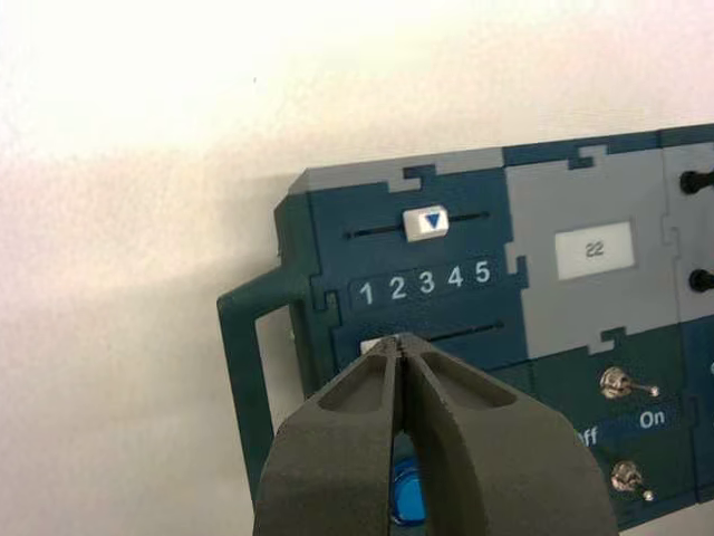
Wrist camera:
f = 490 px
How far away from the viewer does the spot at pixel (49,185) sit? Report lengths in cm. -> The spot at pixel (49,185) sits about 27.6 centimetres away.
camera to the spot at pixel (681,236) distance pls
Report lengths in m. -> About 0.267 metres.
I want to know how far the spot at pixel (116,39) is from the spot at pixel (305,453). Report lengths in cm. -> The distance is about 29.3 centimetres.
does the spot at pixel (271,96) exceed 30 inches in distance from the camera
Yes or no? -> No.
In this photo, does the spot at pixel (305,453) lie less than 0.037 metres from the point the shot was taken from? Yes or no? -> No.
